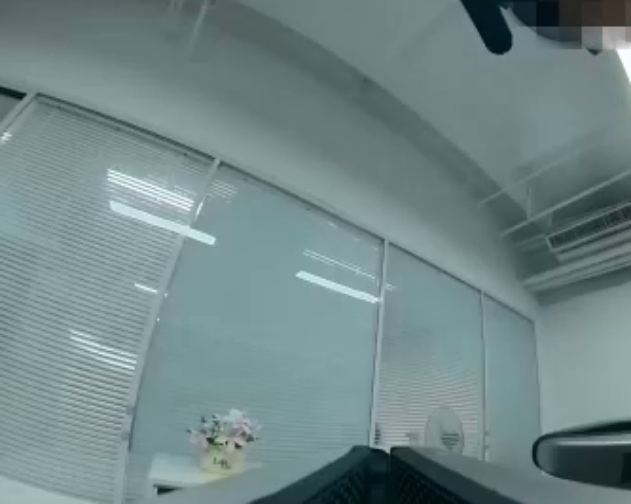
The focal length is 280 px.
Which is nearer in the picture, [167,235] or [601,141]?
[167,235]

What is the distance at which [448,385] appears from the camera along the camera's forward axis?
5.261 feet

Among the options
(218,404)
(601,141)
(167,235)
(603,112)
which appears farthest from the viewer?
(601,141)

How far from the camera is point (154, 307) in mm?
1101

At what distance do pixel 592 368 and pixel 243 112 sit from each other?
3598mm

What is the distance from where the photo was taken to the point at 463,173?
100.80 inches

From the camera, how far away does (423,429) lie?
1388mm

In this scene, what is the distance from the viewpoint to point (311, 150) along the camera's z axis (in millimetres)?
1844

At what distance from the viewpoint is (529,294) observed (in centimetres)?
265.6

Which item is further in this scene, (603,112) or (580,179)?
(580,179)

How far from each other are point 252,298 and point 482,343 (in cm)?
179.1

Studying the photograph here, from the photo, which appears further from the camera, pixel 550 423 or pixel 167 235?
pixel 550 423

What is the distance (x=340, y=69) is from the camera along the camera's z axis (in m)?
2.14

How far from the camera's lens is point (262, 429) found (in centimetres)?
107.1

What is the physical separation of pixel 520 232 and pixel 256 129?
2887mm

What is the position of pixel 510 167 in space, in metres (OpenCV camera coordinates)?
(1.652, -0.812, 2.146)

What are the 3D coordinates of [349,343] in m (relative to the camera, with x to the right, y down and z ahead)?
(0.170, 0.477, 1.428)

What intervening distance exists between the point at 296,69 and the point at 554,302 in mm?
3426

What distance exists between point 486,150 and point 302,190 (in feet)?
5.27

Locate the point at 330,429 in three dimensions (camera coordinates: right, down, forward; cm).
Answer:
(4.5, 83.0, 118.5)

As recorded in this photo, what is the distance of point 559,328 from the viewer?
7.492 ft

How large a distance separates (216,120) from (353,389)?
1638mm

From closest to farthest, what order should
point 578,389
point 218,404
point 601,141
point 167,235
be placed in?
point 218,404, point 167,235, point 601,141, point 578,389
